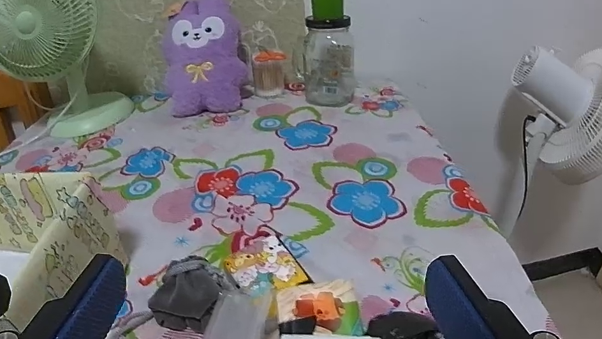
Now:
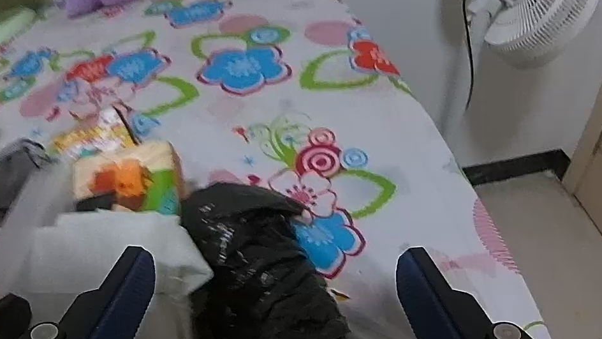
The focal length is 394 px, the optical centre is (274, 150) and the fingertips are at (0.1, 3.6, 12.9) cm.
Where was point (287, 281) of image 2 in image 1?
out of view
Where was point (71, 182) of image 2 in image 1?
[275, 307]
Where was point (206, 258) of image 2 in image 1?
out of view
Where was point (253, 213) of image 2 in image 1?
[422, 334]
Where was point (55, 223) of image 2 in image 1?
out of view
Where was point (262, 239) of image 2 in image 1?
out of view
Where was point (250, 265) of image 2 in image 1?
out of view
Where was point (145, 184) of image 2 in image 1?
[339, 311]
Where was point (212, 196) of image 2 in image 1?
[391, 322]
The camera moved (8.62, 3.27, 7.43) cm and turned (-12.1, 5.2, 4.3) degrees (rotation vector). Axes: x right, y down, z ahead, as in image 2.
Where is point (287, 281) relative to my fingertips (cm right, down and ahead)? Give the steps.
Same point in image 1: out of view, so can't triangulate
Depth by eye ≈ 14.6 cm
Right of the camera = (x − centre x) × depth ÷ focal length = (287 − 274) × 14.6 ÷ 394 = 0.5 cm
Down from the camera = (y − centre y) × depth ÷ focal length = (281 − 150) × 14.6 ÷ 394 = 4.9 cm
From the fingertips = (right, down, depth) − fingertips = (0.5, 4.9, 14.6) − (0.1, 3.6, 12.9) = (0.4, 1.3, 1.7) cm
Would closing now pinch that exact spot? maybe
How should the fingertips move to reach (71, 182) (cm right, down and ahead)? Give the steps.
Same point in image 1: (275, 307)
Lens distortion: too large to triangulate
Depth by eye ≈ 17.8 cm
Right of the camera ≈ -10.2 cm
Down from the camera ≈ 1.6 cm
From the fingertips = (right, down, depth) − fingertips = (-10.2, 1.6, 17.8) − (0.1, 3.6, 12.9) = (-10.3, -2.0, 4.9) cm
Would closing now pinch that exact spot? no
